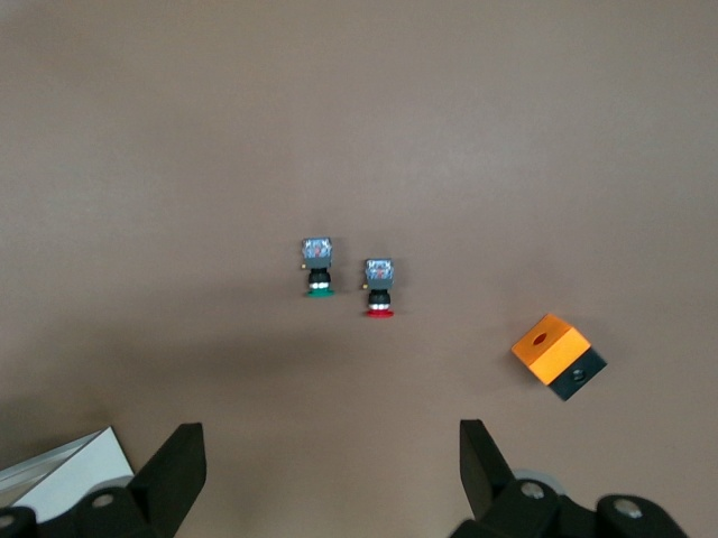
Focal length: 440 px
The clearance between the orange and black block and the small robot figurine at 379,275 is 16.3 cm.
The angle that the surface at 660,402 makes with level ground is 0°.
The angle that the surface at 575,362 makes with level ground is 6°.
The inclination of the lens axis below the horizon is 81°.
